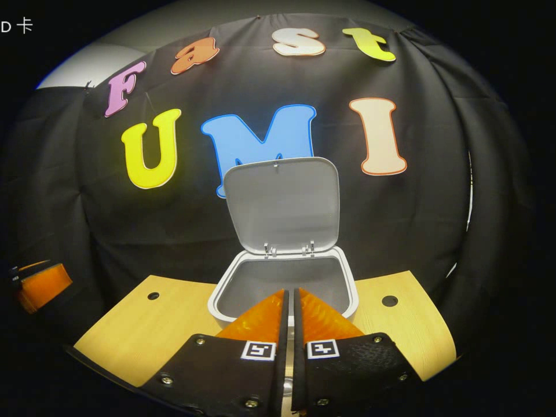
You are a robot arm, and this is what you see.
How much is the width of the lid at [281, 190] in mm?
191 millimeters

depth from camera for the lid at [281, 190]
Give it in mm.
300 millimeters

